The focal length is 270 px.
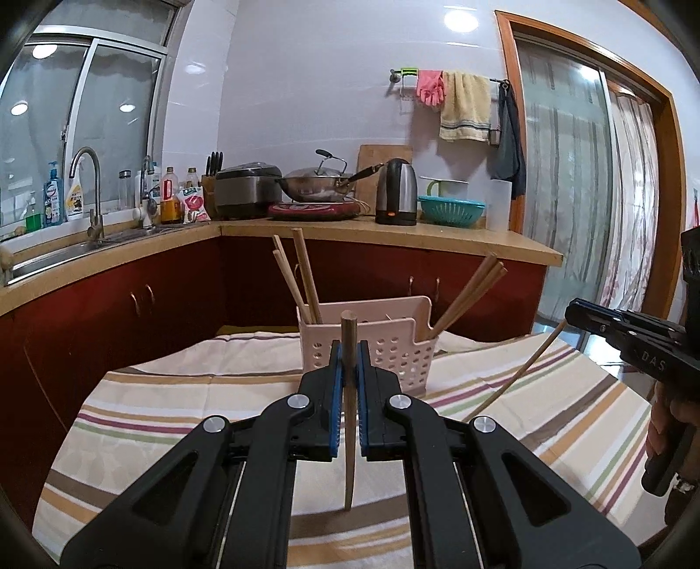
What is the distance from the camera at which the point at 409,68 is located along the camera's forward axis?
961mm

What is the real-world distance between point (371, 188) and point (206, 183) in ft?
2.603

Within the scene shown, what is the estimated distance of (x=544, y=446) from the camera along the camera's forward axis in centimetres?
24.7

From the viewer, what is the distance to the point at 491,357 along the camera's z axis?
47.0 cm

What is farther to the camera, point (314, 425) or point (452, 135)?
point (452, 135)

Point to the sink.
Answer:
(65, 254)

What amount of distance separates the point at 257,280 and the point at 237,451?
90.9 cm

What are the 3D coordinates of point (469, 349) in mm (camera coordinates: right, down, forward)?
(249, 140, 519)

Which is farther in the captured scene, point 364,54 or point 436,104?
point 364,54

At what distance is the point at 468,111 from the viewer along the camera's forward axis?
0.926m

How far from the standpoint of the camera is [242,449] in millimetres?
61

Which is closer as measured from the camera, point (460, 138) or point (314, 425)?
point (314, 425)

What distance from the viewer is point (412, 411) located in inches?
2.85

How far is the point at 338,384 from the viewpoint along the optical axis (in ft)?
0.295

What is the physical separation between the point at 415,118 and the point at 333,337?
3.971 ft

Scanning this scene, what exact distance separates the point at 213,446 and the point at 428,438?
5.7 cm

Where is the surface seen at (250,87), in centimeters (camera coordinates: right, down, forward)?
(-62.0, -119.9, 125.8)

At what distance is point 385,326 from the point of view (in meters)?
0.310
